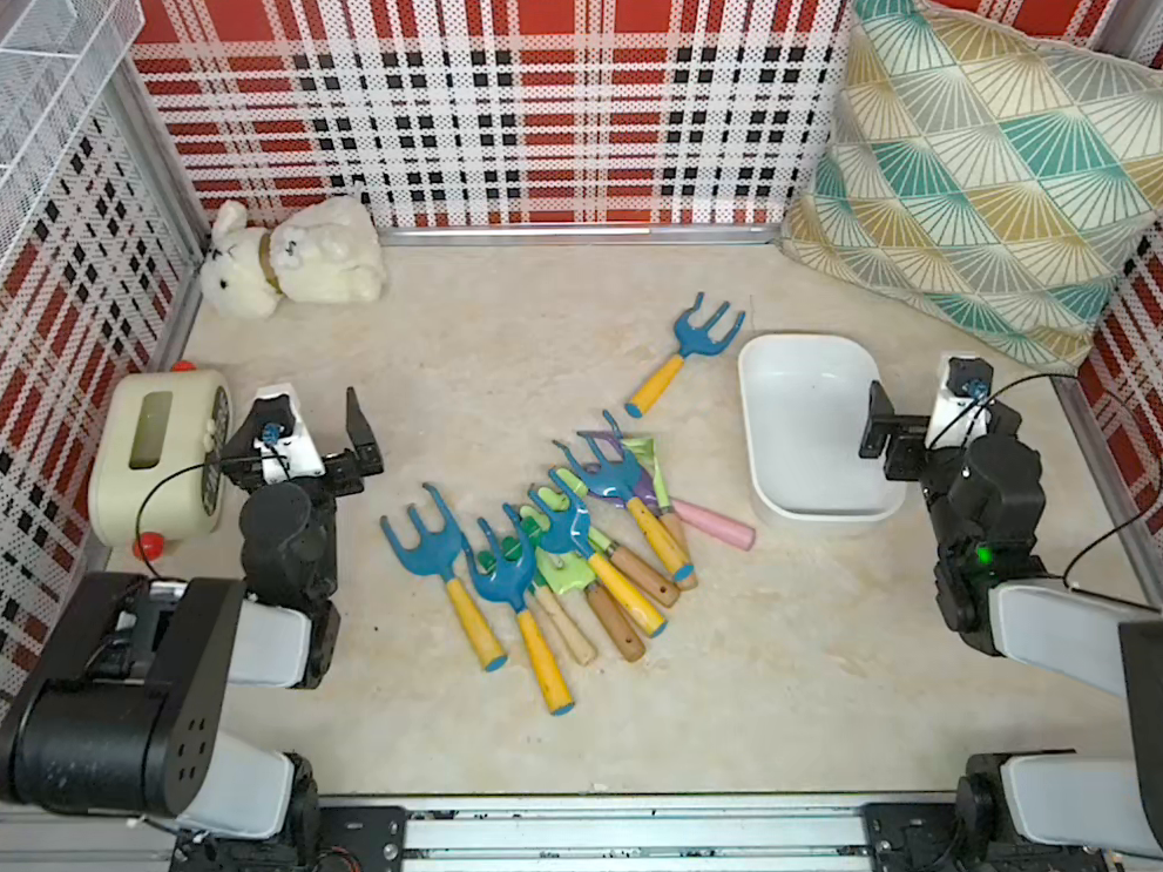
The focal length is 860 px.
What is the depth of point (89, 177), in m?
1.027
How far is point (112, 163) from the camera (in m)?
1.083
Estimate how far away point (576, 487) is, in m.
0.952
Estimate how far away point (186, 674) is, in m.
0.465
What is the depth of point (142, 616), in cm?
52.1
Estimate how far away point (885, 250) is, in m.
1.066
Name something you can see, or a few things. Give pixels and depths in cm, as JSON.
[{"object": "white plush bunny toy", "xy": [324, 249], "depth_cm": 106.9}, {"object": "teal yellow patterned pillow", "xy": [965, 168], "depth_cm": 94.0}]
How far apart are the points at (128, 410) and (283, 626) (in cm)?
41.4
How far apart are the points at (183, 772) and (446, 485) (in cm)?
53.3
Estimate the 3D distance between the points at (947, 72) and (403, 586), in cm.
80.1
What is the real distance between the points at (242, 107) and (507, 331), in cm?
45.1
